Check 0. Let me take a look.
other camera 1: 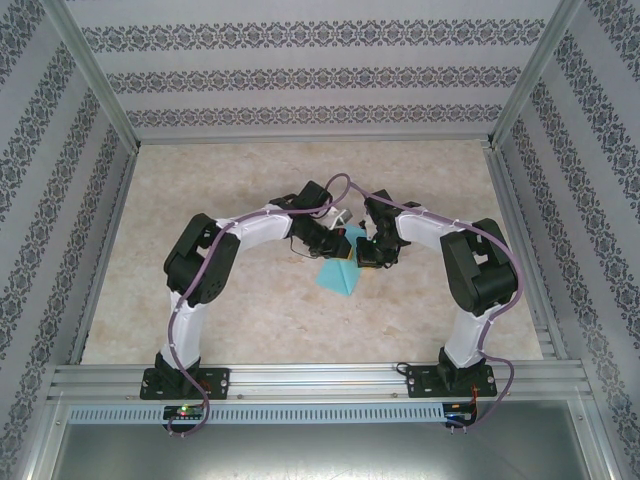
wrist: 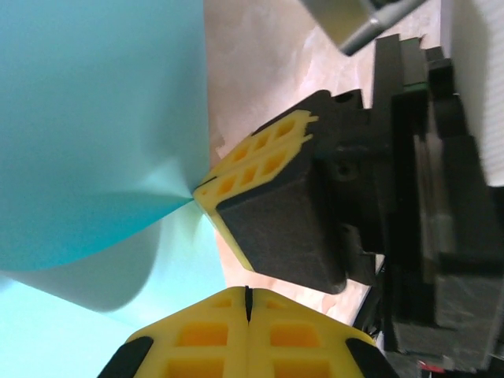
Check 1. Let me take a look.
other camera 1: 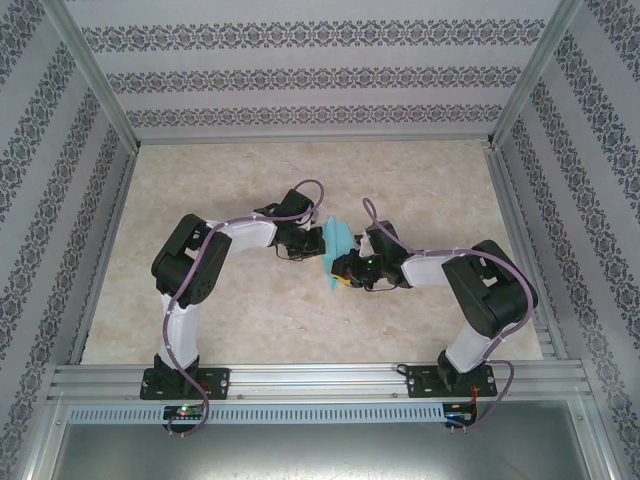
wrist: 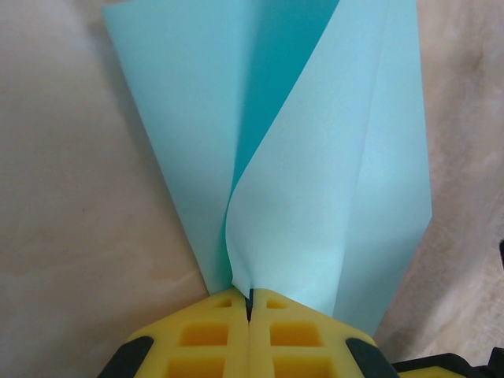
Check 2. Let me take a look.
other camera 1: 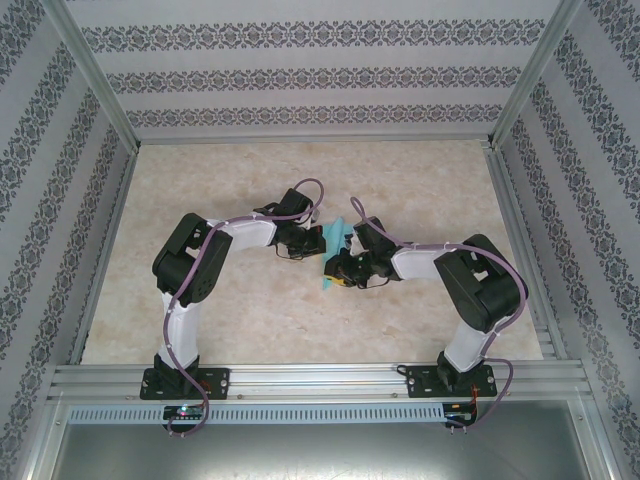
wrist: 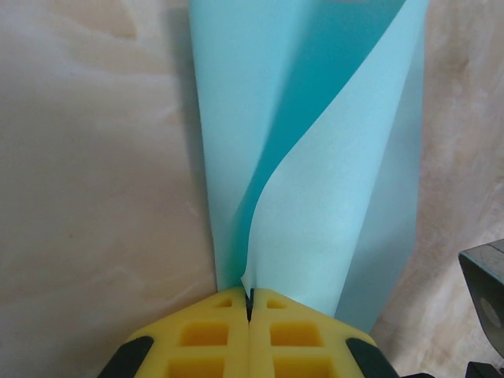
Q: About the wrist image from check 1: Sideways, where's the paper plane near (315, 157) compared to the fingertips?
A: right by 1.9 cm
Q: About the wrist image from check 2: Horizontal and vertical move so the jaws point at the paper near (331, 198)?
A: right by 2.5 cm, up by 2.9 cm
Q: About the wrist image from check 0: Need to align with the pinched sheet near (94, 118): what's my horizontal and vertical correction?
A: left by 5.3 cm, up by 4.8 cm
